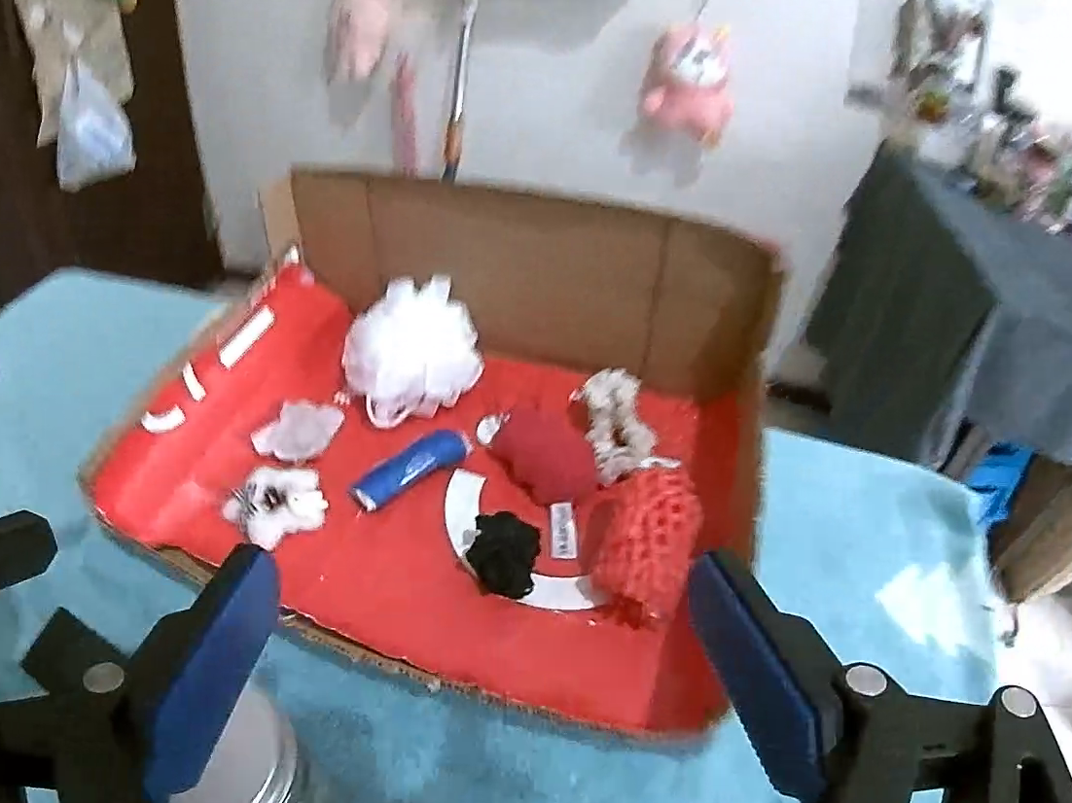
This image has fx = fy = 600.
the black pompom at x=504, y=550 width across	3.4 centimeters
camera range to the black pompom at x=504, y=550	29.8 centimeters
